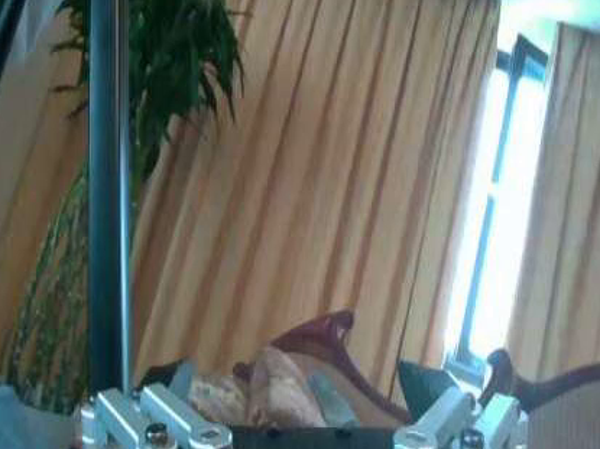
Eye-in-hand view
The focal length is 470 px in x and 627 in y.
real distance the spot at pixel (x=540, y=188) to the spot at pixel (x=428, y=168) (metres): 0.58
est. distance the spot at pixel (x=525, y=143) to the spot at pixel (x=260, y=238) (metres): 1.49
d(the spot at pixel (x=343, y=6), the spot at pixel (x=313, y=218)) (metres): 0.94
